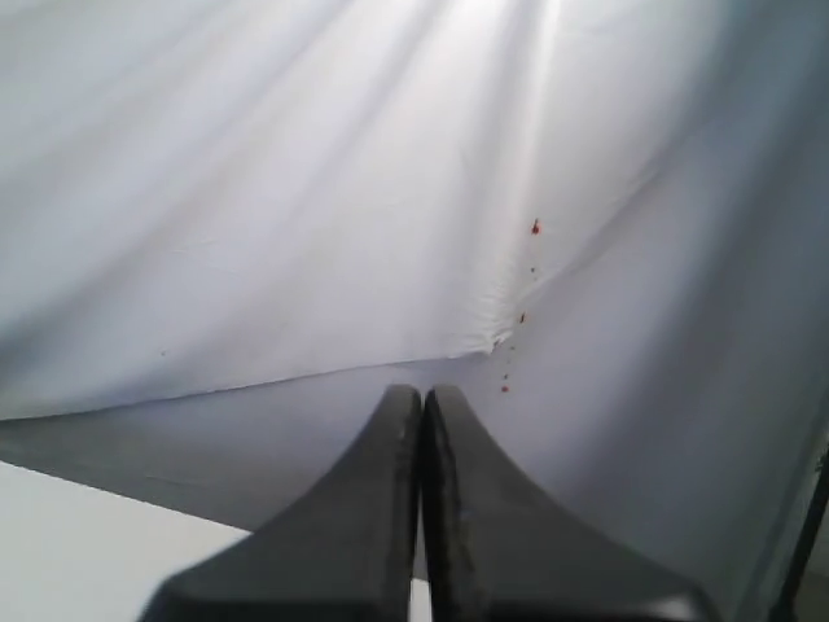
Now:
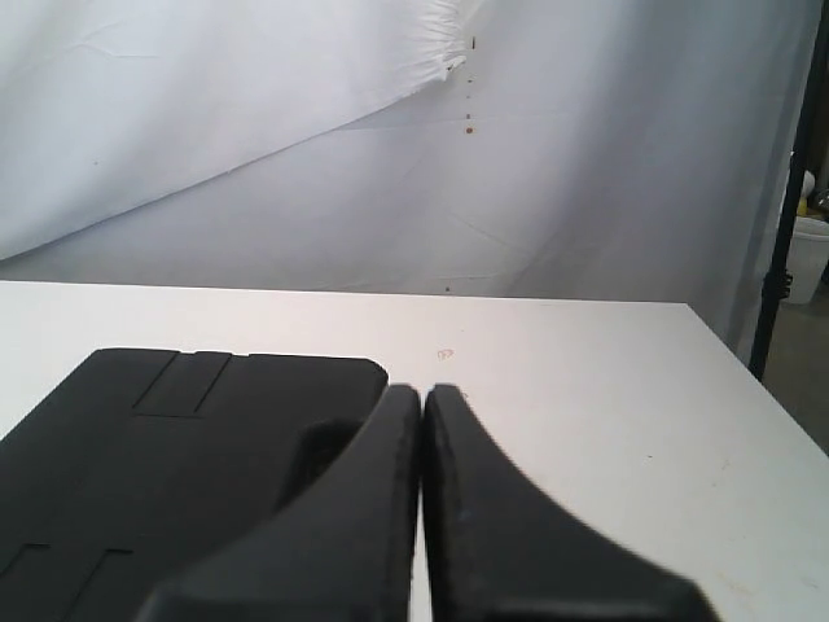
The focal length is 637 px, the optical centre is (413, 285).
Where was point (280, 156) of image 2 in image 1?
[327, 378]
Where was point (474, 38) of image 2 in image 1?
[524, 313]
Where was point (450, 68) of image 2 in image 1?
[496, 343]
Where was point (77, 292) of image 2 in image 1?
[111, 506]
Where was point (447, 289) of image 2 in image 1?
hidden
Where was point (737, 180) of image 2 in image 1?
[758, 494]
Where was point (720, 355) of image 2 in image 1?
out of view
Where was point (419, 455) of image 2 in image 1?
on the gripper
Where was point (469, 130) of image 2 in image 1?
[505, 389]
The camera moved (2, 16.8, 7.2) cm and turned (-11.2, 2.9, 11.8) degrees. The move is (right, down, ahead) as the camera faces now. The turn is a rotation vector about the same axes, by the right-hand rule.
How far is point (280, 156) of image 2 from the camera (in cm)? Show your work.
Same point in image 1: (327, 378)
Lens distortion: small
Corrected for the turn = (327, 378) rotated by (11.2, -2.9, -11.8) degrees = (303, 273)
Parallax in y = 273 − 156 = 117 px
Pixels from centre = 273 − 285 = -12 px
Depth = (focal length × move down − pixels from centre × move ahead) / parallax = (637 × 16.8 − (-12) × 7.2) / 117 = (10701.6 − (-86.4)) / 117 = 10788 / 117 = 92.2 cm
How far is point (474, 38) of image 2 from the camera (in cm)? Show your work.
Same point in image 1: (524, 313)
Lens distortion: small
Corrected for the turn = (524, 313) rotated by (11.2, -2.9, -11.8) degrees = (483, 169)
Parallax in y = 169 − 38 = 131 px
Pixels from centre = 169 − 285 = -116 px
Depth = (focal length × move down − pixels from centre × move ahead) / parallax = (637 × 16.8 − (-116) × 7.2) / 131 = (10701.6 − (-835.2)) / 131 = 11536.8 / 131 = 88.1 cm
